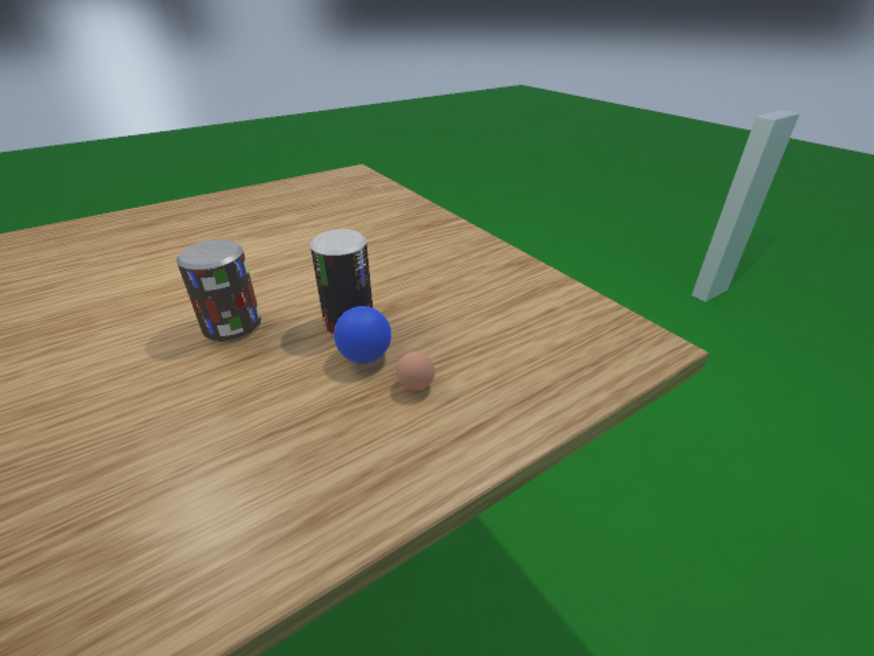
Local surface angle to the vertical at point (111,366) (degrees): 90°
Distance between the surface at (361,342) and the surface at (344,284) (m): 0.08 m
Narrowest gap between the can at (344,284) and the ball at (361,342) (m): 0.01 m
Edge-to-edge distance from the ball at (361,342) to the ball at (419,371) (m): 0.03 m
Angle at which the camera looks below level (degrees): 36°
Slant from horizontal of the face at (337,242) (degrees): 0°
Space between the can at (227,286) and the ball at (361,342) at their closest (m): 0.12 m
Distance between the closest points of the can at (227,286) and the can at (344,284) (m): 0.08 m
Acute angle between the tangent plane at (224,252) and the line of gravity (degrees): 88°
